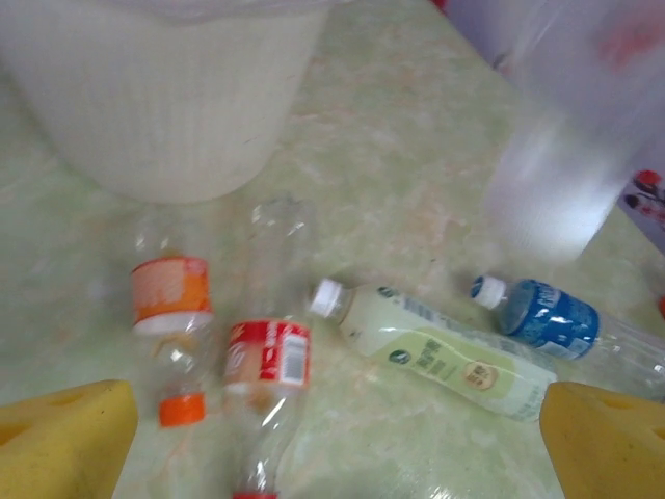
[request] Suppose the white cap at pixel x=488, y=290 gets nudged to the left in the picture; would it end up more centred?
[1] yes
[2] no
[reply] 1
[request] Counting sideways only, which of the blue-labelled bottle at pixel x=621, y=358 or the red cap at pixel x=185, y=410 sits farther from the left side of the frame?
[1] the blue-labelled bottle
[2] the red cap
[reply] 1
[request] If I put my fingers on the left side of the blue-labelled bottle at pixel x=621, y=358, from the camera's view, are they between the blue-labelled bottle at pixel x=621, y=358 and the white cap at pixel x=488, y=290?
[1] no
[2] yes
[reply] 2
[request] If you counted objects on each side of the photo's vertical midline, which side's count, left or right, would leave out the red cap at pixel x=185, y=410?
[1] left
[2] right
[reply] 2
